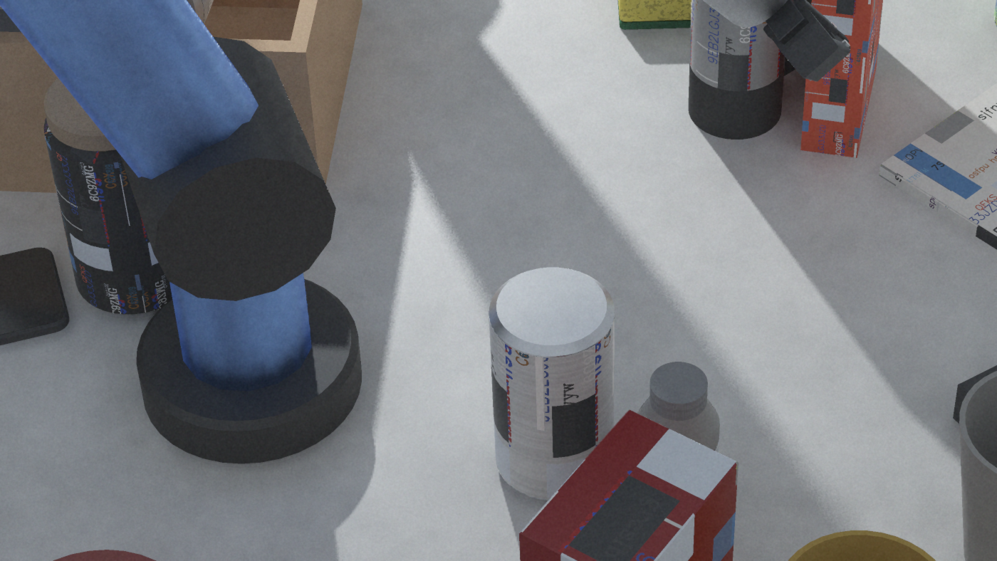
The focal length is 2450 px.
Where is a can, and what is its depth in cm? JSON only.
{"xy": [550, 375], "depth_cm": 127.2}
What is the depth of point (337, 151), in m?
1.561
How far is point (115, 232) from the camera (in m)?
1.406
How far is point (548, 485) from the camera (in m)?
1.333
